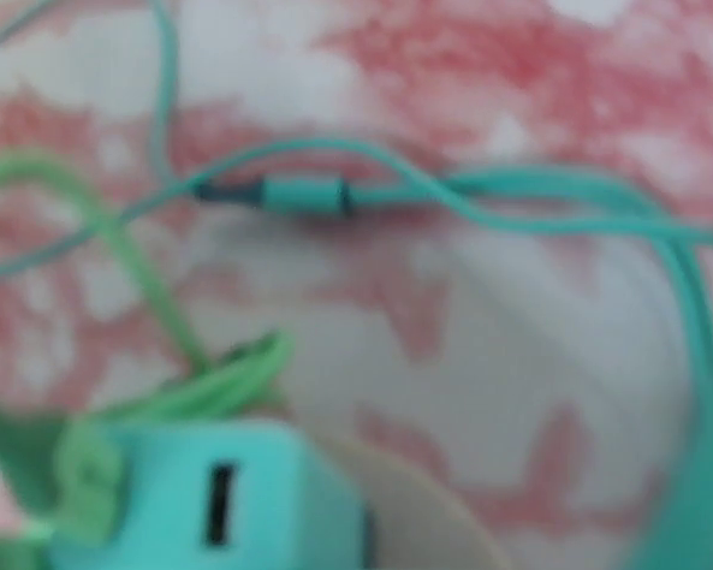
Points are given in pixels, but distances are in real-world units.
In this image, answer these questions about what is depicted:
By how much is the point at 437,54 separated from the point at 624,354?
0.11 metres

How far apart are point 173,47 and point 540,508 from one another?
188 millimetres

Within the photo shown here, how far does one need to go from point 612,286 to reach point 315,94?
0.10 meters

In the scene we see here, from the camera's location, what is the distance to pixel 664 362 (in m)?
0.17

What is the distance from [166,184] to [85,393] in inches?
2.57

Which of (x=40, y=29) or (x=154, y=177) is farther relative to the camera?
(x=40, y=29)

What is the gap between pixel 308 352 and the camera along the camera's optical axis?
7.71 inches

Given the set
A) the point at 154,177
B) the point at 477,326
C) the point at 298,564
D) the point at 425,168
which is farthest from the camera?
the point at 154,177

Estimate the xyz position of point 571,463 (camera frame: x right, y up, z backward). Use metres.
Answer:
(0.047, -0.039, -0.170)

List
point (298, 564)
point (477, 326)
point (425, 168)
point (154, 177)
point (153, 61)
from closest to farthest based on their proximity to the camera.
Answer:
point (298, 564)
point (477, 326)
point (425, 168)
point (154, 177)
point (153, 61)

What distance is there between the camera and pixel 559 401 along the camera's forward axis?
17.7 cm

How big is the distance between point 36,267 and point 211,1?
0.11m

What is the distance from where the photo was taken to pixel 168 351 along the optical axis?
205 millimetres

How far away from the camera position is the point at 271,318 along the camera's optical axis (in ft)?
0.67

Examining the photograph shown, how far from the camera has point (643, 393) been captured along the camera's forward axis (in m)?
0.17

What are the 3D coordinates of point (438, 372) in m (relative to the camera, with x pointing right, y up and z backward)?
(0.019, -0.020, -0.186)

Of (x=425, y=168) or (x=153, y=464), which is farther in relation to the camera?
(x=425, y=168)

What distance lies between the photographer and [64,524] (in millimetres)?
100

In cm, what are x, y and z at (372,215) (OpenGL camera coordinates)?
(0.4, 1.8, -20.9)

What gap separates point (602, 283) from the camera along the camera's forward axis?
18.7 centimetres

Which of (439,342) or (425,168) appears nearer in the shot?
(439,342)

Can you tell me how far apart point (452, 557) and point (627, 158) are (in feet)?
0.38

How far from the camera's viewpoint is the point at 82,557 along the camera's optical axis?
0.10 meters
